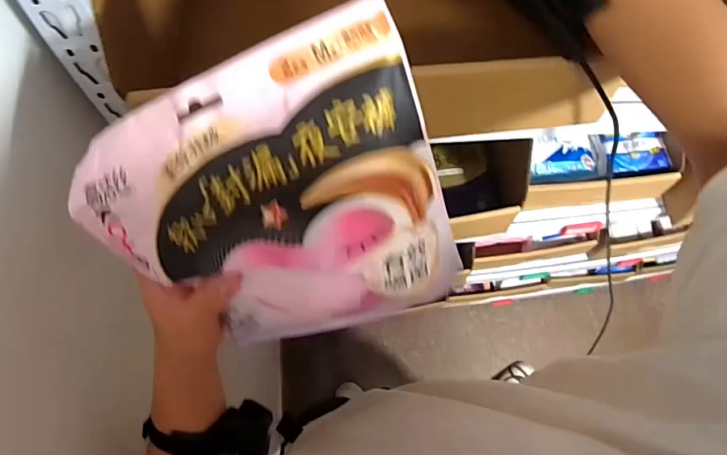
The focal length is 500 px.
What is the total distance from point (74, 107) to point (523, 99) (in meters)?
0.37

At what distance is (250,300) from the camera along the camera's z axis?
31.6 cm

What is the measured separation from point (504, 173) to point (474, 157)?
0.274 feet

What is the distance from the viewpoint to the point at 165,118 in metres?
0.24

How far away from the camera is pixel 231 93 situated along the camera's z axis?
23.8 cm

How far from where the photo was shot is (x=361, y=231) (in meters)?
0.28

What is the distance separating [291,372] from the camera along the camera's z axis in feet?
5.20

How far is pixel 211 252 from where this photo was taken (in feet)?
0.90

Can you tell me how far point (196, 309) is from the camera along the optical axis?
314mm

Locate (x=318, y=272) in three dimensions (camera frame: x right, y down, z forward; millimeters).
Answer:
(-27, 27, 296)

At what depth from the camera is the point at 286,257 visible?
28.1 cm

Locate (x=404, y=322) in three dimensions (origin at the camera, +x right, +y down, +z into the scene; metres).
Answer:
(0.128, 0.305, 1.576)

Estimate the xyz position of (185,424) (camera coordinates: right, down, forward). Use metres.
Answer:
(-0.144, 0.167, 0.371)

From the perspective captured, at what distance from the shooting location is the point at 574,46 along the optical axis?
0.992ft
